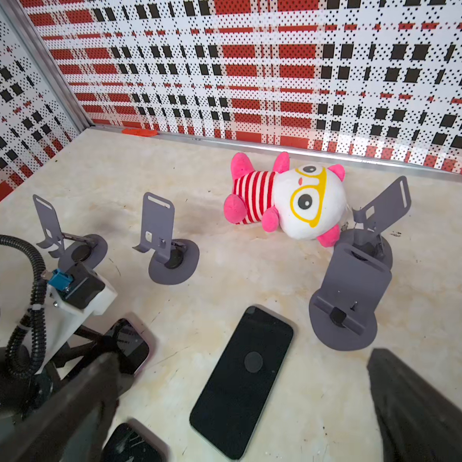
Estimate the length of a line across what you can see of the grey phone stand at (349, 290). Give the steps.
Physical size ≈ 19.2 cm
Edge pixels: (334, 349), (375, 198)
Size in the image = √((375 − 334)² + (349 − 198)²) = 156 px
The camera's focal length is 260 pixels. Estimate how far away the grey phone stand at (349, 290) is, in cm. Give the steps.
Distance = focal length × physical size ÷ size in the image = 260 × 19.2 ÷ 156 = 32.0 cm
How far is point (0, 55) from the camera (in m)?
0.593
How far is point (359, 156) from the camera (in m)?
0.556
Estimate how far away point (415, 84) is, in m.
0.436
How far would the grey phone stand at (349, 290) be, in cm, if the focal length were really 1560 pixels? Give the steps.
Distance = focal length × physical size ÷ size in the image = 1560 × 19.2 ÷ 156 = 192.0 cm
